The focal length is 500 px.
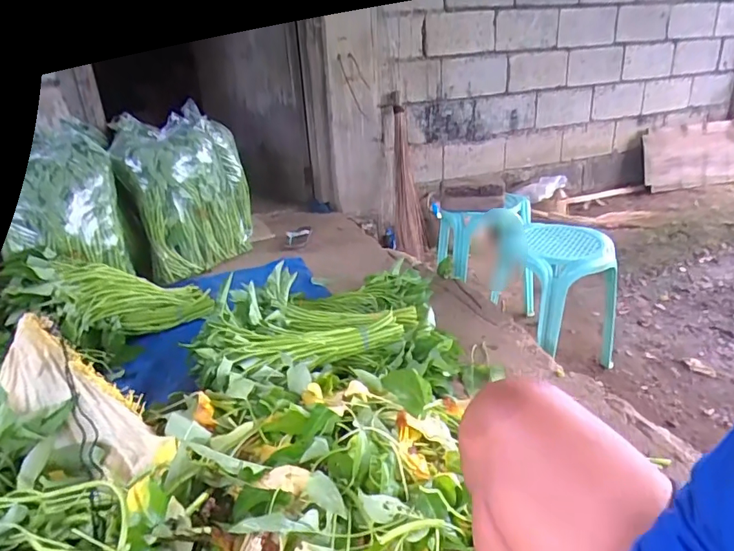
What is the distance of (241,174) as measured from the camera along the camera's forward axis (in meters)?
1.99

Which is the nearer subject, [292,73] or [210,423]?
[210,423]

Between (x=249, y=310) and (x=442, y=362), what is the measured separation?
0.49 m

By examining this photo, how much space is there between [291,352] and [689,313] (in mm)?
1935

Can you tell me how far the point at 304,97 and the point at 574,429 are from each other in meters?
1.75

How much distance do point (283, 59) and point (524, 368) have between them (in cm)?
139.4

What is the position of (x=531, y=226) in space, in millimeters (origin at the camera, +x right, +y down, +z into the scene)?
(567, -168, 1732)

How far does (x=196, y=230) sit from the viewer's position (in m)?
1.80

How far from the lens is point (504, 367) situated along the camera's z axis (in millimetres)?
1317

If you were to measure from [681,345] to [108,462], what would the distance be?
1995 millimetres

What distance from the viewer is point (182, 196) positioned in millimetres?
1712

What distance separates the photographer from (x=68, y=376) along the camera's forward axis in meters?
0.86

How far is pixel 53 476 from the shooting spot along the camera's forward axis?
0.83m

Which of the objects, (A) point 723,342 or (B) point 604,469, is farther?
(A) point 723,342

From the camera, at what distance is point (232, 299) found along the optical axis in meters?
1.32

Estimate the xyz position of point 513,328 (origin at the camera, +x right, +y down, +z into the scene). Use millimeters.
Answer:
(442, 159, 1515)

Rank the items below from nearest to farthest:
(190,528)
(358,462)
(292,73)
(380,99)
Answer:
(190,528) → (358,462) → (292,73) → (380,99)

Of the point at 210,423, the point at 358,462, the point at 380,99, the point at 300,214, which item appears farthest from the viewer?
the point at 300,214

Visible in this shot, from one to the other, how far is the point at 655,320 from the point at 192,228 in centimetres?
193.4

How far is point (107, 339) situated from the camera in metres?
1.42

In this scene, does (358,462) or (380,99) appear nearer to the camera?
(358,462)

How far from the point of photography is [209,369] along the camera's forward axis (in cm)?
105.9

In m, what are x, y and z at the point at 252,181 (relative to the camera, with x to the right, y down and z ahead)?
(-0.561, -0.462, 2.469)
